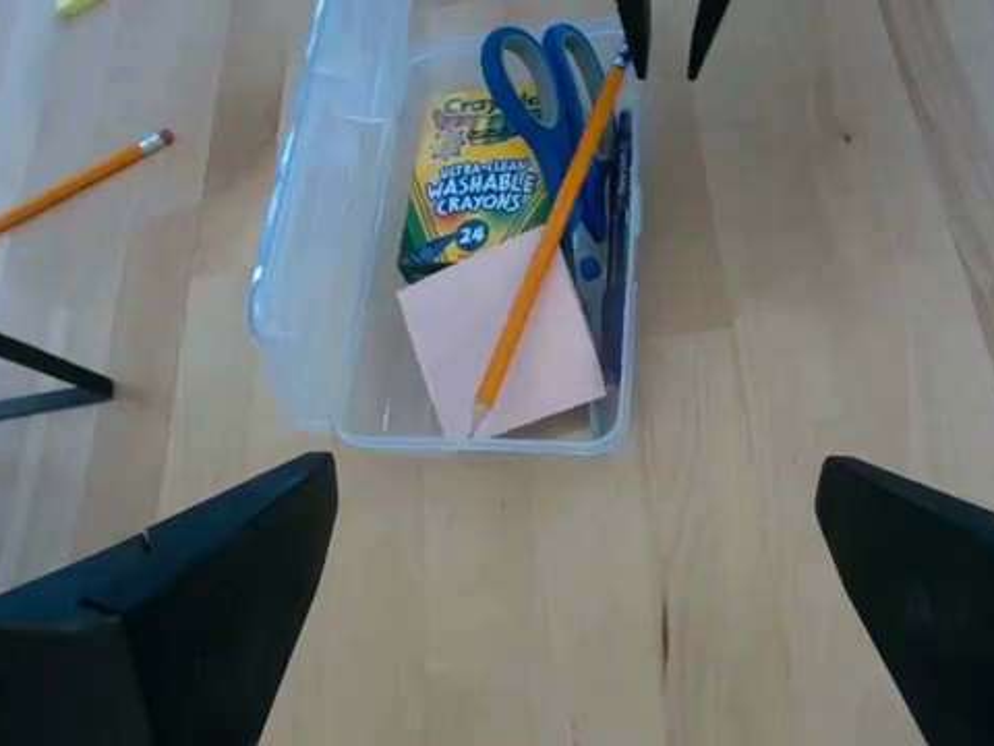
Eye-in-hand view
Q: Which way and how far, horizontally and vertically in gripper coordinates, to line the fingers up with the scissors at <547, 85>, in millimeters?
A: Go 5mm right and 77mm up.
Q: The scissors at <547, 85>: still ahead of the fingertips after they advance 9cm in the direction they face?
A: yes
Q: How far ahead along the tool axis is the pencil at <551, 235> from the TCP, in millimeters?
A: 191mm ahead.
